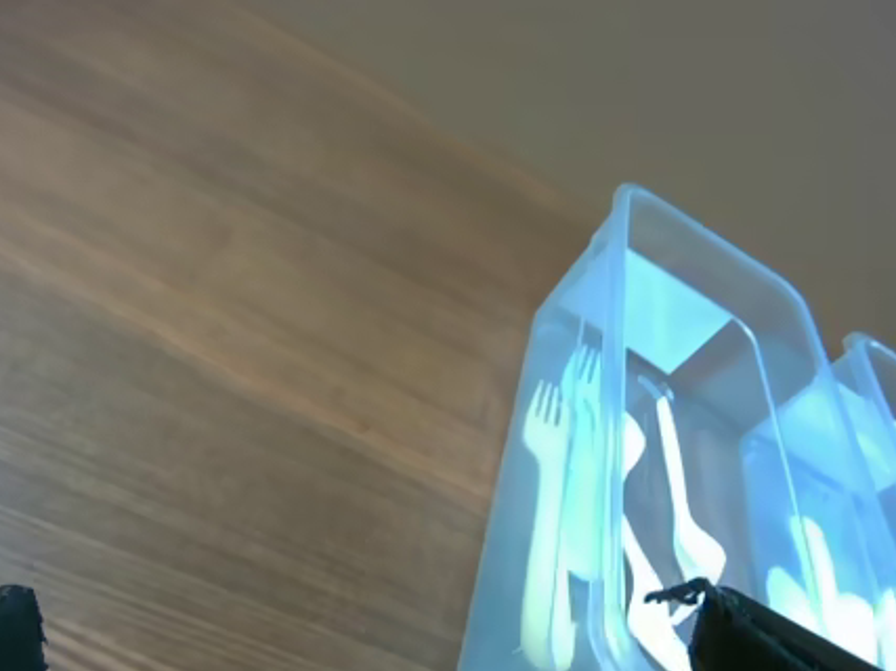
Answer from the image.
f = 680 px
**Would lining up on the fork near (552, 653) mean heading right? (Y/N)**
Y.

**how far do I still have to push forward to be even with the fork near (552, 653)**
2.9 inches.

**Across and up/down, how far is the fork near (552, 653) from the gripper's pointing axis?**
2.1 inches to the right / 3.4 inches down.

